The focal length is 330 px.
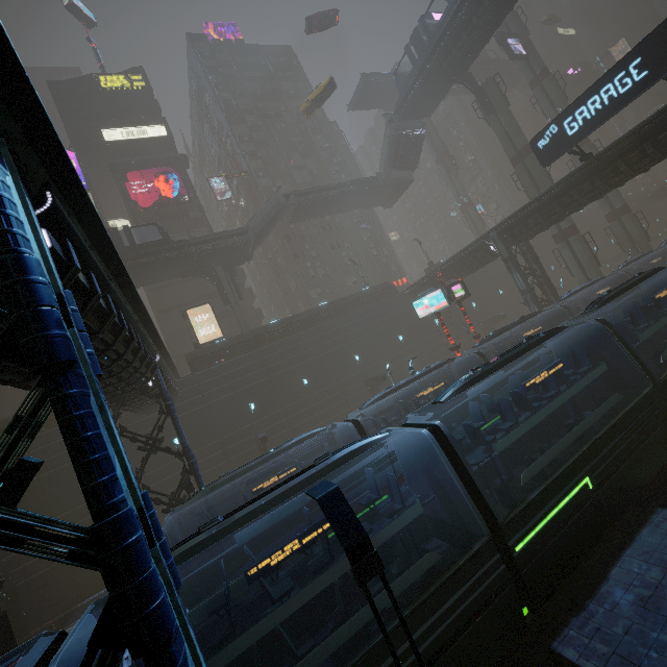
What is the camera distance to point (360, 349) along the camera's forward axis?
3541cm

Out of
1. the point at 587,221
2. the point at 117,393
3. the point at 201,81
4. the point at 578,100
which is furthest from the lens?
the point at 587,221

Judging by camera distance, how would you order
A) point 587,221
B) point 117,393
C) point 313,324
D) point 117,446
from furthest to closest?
point 587,221
point 313,324
point 117,393
point 117,446

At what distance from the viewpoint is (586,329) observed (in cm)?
1210

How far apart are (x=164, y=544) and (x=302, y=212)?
133 feet

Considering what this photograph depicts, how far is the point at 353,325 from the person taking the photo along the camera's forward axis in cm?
3566

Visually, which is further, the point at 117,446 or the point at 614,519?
the point at 614,519

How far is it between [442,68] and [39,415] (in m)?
40.6

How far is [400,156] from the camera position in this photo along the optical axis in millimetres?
40125

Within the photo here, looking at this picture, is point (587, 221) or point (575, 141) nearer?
point (575, 141)

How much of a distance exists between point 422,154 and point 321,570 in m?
89.3

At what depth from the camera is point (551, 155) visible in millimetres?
20188

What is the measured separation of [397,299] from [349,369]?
34.0 feet

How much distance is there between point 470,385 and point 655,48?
61.8 ft

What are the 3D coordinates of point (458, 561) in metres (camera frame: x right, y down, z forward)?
(2.72, 4.97, 7.28)

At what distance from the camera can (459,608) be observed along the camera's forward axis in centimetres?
699

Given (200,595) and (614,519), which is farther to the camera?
(200,595)

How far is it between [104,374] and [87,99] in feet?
171

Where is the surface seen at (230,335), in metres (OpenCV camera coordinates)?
(-13.19, 0.20, 42.84)

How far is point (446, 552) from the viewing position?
8.88 meters

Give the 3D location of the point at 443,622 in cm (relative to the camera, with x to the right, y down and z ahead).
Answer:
(224, 590, 680)

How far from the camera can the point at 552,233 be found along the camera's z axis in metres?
33.3

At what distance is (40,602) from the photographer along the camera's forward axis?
2230 cm
